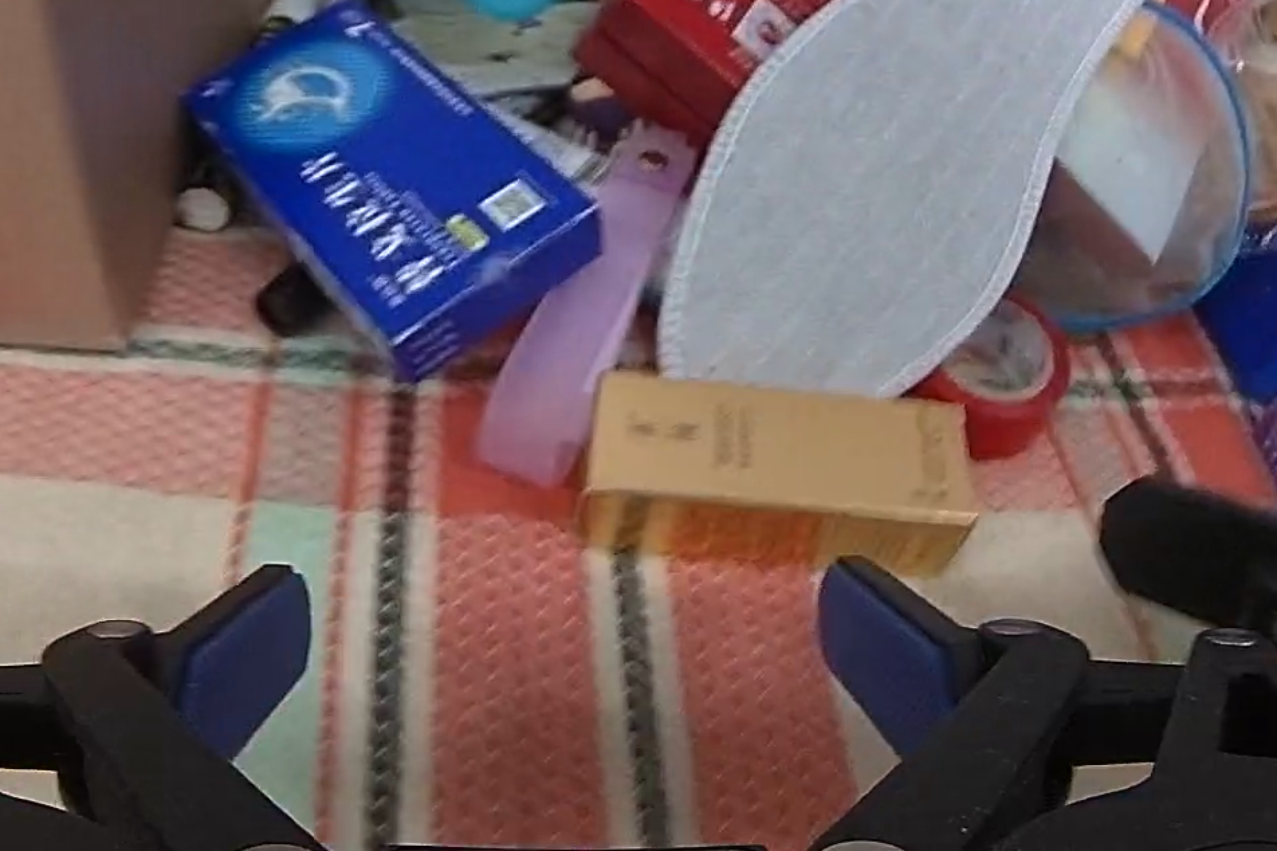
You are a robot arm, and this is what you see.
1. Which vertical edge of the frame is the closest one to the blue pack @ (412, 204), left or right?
left
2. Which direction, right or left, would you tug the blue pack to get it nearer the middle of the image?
right
